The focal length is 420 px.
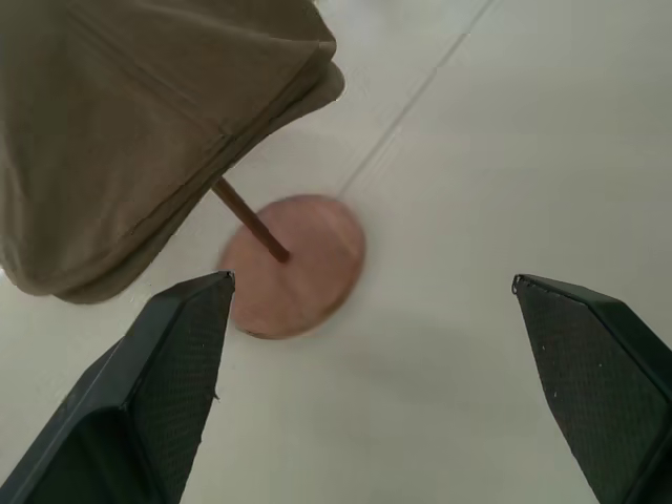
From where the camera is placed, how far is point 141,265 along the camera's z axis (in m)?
0.17

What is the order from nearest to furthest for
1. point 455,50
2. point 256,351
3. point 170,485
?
point 170,485
point 256,351
point 455,50

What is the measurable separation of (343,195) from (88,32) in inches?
9.32

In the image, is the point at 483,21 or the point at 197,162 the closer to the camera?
the point at 197,162

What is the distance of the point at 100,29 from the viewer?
15.5 cm

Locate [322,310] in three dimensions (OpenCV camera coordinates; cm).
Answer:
(-1.0, 4.2, 30.6)

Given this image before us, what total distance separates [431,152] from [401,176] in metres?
0.04

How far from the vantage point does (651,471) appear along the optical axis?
0.206 ft

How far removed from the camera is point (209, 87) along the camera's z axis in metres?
0.16

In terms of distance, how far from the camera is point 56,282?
0.550ft

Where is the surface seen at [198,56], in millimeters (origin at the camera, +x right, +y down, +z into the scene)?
(-53, -77, 159)

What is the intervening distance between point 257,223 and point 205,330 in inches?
9.09

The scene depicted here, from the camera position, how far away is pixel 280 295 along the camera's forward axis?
1.066 feet

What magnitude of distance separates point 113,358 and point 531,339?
0.09 metres

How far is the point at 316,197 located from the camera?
36.8cm

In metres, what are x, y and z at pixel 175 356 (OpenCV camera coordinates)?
(-0.027, 0.017, 0.069)

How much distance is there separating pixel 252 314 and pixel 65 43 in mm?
216

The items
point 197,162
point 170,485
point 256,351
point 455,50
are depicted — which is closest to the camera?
point 170,485

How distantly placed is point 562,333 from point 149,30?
0.561ft

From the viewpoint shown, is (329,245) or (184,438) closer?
(184,438)

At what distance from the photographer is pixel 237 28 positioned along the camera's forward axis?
16.4cm

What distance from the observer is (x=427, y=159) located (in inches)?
14.07
